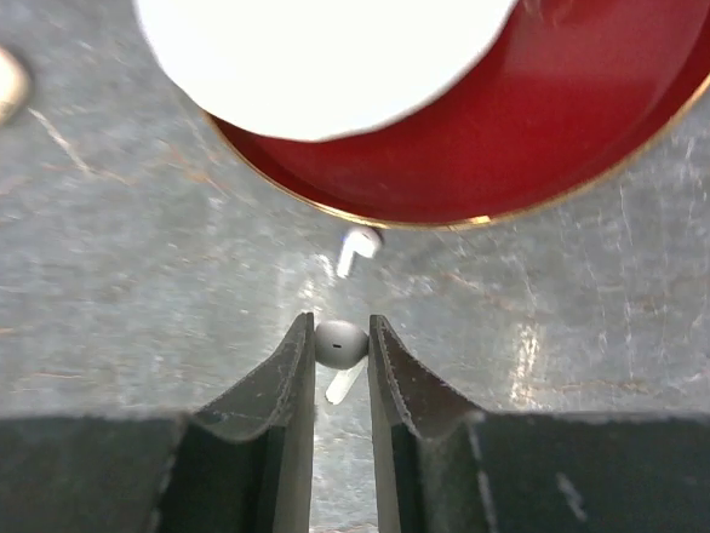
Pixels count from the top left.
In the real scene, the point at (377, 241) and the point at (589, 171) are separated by 4 inches, point to point.
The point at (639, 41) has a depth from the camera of 9 inches.
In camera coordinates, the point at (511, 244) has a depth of 10 inches.
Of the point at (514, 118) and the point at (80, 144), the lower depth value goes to the point at (514, 118).
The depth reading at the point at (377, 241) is 10 inches.
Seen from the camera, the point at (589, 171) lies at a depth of 9 inches.
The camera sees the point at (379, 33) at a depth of 10 inches.
